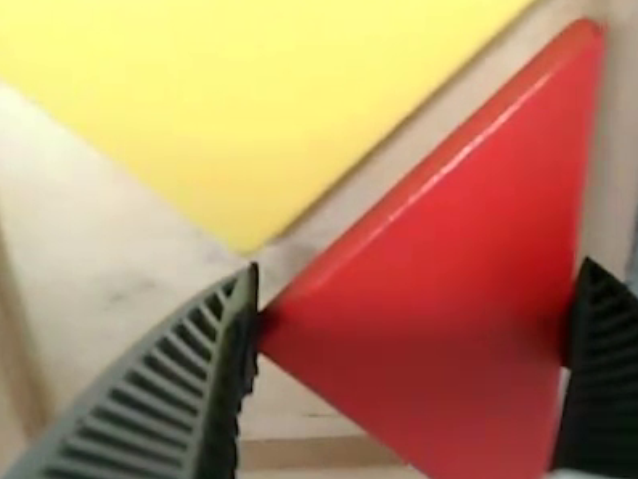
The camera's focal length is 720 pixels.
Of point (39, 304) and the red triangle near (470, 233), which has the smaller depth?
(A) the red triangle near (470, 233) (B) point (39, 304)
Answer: A
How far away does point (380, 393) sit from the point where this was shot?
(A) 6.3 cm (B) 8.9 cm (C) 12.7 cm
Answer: C
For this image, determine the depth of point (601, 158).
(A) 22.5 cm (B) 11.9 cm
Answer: B
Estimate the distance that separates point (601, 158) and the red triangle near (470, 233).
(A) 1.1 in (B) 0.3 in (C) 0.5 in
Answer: A
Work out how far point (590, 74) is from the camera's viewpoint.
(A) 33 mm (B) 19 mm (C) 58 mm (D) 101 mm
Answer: D
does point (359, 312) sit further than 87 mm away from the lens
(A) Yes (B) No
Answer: A
